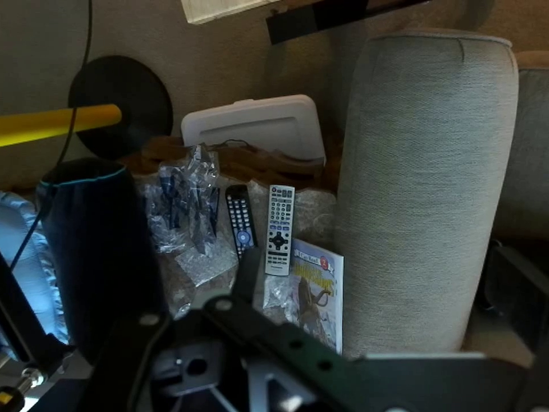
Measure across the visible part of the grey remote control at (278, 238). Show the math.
Real span ≈ 19.7 cm
Opposite edges: (276, 276), (282, 185)
Apparent span = sqrt((282 - 276)^2 + (276 - 185)^2) = 91 px
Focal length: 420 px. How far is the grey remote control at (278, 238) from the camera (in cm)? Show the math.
Depth = focal length * real span / apparent span = 420 * 19.7 / 91 = 90.9 cm
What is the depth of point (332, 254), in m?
0.783
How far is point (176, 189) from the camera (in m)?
0.828
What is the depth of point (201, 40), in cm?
132.7
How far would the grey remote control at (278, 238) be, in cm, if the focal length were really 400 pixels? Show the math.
Depth = focal length * real span / apparent span = 400 * 19.7 / 91 = 86.6 cm
